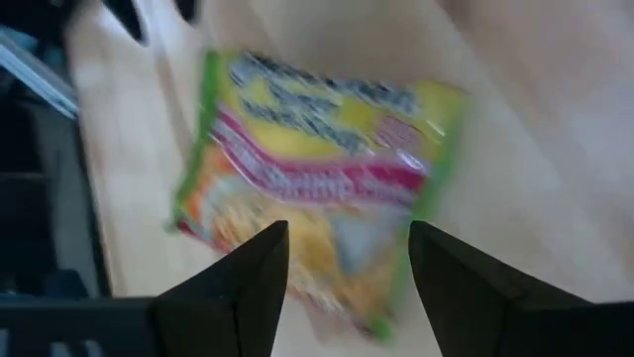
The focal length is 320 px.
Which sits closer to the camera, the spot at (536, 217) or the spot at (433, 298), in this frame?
That's the spot at (433, 298).

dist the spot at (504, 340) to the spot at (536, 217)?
They're about 8.1 centimeters apart.

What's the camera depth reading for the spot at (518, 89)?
Close to 12.8 centimeters.

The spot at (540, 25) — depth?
Somewhere near 12.6 centimeters.

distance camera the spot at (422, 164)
That's 13.9 centimeters.

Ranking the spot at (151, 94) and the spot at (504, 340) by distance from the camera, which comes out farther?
The spot at (151, 94), by depth.

